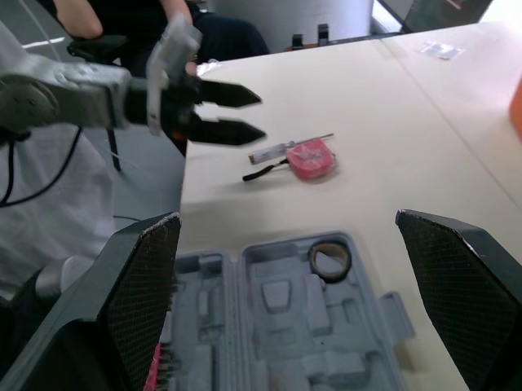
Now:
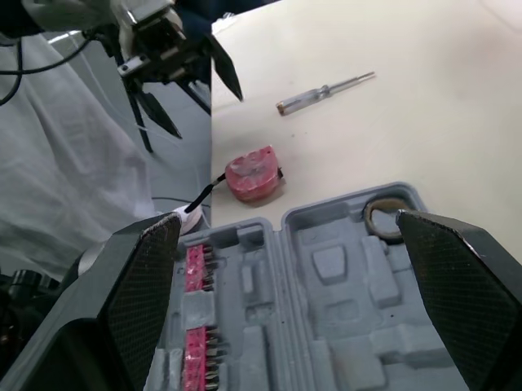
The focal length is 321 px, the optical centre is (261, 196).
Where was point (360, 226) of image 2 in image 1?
[305, 264]
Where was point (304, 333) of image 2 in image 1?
[247, 353]
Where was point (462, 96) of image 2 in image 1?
[400, 164]
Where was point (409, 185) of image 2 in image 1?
[347, 234]
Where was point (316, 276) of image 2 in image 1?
[264, 305]
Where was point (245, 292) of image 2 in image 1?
[199, 315]
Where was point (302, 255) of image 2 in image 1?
[253, 286]
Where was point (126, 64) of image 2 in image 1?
moved
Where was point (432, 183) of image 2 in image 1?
[368, 234]
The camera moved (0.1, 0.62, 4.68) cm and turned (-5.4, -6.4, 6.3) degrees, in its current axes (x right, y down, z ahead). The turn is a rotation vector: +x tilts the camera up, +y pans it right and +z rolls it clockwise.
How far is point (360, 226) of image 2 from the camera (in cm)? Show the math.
In image 1: (305, 264)
Lens distortion: small
Without the rotation = (305, 264) rotated by (5.4, 6.4, -6.3) degrees = (347, 227)
Shift in x = 347 - 360 = -13 px
Pixels from centre = 347 - 261 = 86 px
Depth = (focal length * move right - pixels from centre * move ahead) / shift = (321 * 0.1 - 86 * 4.68) / (-13) = (32.1 - 402.48) / (-13) = -370.38 / (-13) = 28.5 cm
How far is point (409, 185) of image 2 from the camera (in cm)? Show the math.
In image 1: (347, 234)
Lens distortion: small
Without the rotation = (347, 234) rotated by (5.4, 6.4, -6.3) degrees = (388, 192)
Shift in x = 388 - 409 = -21 px
Pixels from centre = 388 - 261 = 127 px
Depth = (focal length * move right - pixels from centre * move ahead) / shift = (321 * 0.1 - 127 * 4.68) / (-21) = (32.1 - 594.36) / (-21) = -562.26 / (-21) = 26.8 cm
